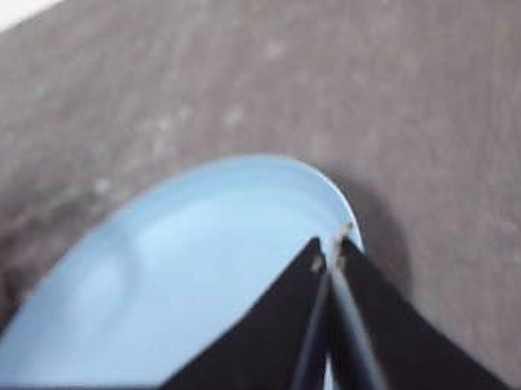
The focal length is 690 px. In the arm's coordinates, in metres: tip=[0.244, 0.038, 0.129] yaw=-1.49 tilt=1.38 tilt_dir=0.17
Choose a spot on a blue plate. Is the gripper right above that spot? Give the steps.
Blue plate: at (171, 270)
Spot straight below the gripper: below the picture
Offset right in the picture: about -0.143 m
Offset up in the picture: about 0.158 m
Picture right, in the arm's axes = (cos(yaw), sin(yaw)) = (cos(-1.49), sin(-1.49)) = (0.081, -0.997)
Picture up, in the arm's axes = (-sin(yaw), cos(yaw)) = (0.997, 0.081)
Move = offset right * picture right + offset up * picture up = -0.143 * (0.081, -0.997) + 0.158 * (0.997, 0.081) = (0.146, 0.155) m
Goal = tip + move = (0.244, 0.038) + (0.146, 0.155) = (0.390, 0.193) m
Length of the move = sqrt(0.146^2 + 0.155^2) = 0.213 m
Lined up (within 0.02 m)? 0.213 >= 0.02, so no
